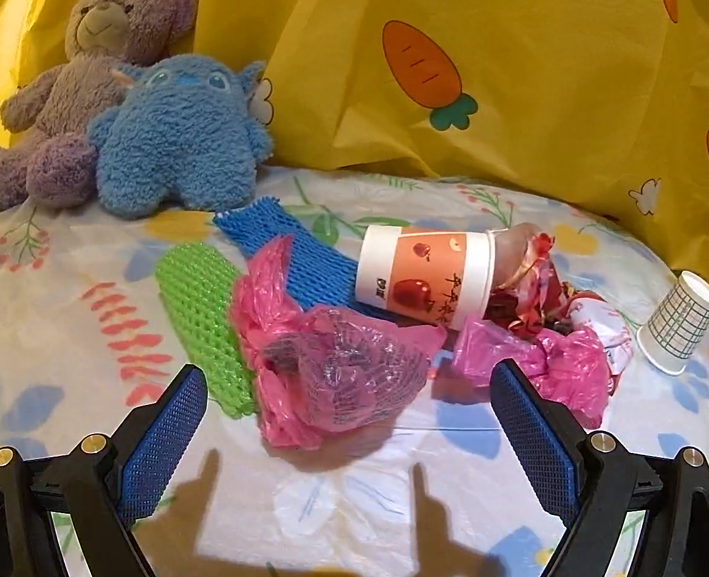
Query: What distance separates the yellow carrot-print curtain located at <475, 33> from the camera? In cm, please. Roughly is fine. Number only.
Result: 36
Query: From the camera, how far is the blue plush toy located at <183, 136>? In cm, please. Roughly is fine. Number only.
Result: 30
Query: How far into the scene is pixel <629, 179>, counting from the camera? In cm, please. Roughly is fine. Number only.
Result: 36
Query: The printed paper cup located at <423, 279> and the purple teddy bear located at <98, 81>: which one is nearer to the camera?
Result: printed paper cup
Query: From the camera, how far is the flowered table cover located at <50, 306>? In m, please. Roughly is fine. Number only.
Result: 0.20
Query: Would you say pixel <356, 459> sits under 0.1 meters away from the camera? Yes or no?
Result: no
